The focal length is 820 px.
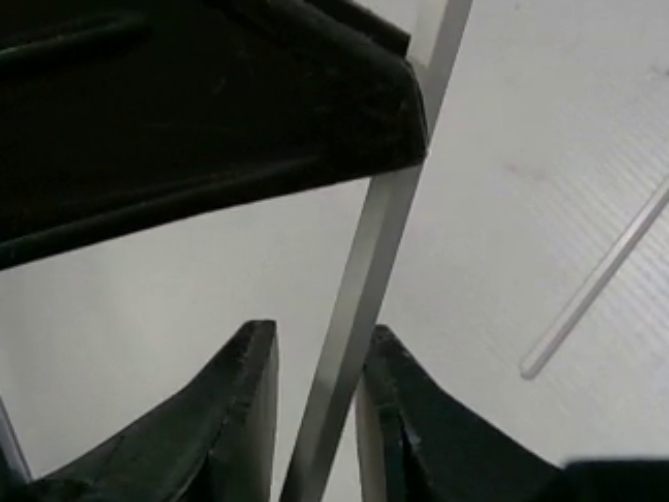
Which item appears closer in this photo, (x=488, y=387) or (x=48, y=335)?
(x=488, y=387)

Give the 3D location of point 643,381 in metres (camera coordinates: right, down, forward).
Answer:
(0.134, 0.056, 0.359)

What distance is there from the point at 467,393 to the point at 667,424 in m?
0.088

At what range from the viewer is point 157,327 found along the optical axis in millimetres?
474

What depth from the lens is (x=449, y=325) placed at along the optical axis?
403 millimetres

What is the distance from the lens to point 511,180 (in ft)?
1.366

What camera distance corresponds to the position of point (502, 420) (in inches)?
14.84

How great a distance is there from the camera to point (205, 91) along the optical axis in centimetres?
9.4

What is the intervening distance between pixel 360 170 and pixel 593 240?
31.4 centimetres

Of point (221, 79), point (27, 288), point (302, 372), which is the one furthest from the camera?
point (27, 288)

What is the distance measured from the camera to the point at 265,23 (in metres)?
0.091

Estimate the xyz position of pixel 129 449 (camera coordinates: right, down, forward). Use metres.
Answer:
(-0.022, 0.021, 0.088)

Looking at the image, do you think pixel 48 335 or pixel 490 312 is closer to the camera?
pixel 490 312

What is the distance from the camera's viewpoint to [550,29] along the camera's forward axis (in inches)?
17.26

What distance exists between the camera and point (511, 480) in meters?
0.076

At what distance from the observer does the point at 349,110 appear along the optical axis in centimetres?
9.5

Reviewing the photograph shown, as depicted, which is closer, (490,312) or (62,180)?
(62,180)

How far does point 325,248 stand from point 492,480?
0.371m

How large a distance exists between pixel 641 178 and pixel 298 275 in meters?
0.182

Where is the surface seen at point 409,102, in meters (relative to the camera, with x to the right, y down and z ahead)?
(0.009, -0.017, 0.095)

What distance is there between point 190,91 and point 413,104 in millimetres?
26

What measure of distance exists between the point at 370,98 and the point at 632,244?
0.317 m

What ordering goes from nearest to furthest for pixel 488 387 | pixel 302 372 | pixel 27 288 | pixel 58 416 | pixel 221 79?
pixel 221 79
pixel 488 387
pixel 302 372
pixel 58 416
pixel 27 288
